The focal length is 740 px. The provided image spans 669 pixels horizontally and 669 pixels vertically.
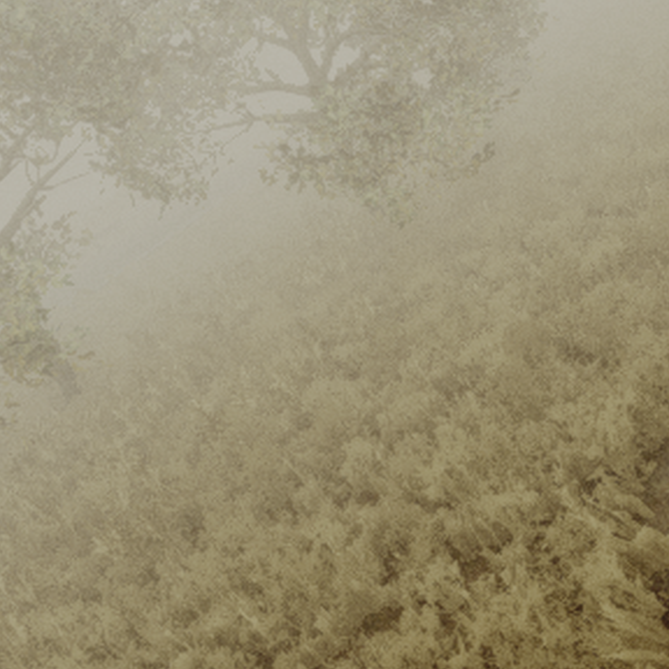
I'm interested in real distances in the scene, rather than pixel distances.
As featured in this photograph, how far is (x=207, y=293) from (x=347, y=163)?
239 inches

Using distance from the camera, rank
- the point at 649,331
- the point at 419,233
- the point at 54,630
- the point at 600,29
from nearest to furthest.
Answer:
the point at 649,331 → the point at 54,630 → the point at 419,233 → the point at 600,29

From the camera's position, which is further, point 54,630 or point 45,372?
point 45,372

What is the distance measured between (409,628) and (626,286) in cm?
406

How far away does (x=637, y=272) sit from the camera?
7.67m

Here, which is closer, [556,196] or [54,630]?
[54,630]

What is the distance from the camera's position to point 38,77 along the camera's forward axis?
10.2m

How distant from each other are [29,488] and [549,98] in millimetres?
13638

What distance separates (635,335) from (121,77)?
8217mm

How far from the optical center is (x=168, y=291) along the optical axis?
17.9 meters

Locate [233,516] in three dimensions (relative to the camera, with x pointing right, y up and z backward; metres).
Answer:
(-0.91, -1.69, -7.14)

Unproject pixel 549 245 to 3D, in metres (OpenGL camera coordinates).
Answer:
(2.77, 1.15, -9.22)

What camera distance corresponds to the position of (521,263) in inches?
364

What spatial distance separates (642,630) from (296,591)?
2573 millimetres

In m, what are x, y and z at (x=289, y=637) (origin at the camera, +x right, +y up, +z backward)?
(-0.30, -2.20, -5.57)

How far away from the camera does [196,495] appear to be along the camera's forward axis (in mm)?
7978

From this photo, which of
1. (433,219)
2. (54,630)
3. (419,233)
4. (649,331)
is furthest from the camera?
(433,219)

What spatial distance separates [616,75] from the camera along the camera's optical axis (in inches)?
564

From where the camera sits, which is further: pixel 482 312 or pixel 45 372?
pixel 45 372

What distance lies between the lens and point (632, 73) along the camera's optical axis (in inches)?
533

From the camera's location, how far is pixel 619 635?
392cm

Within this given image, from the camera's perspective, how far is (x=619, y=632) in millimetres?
3931

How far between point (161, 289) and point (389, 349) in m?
11.2
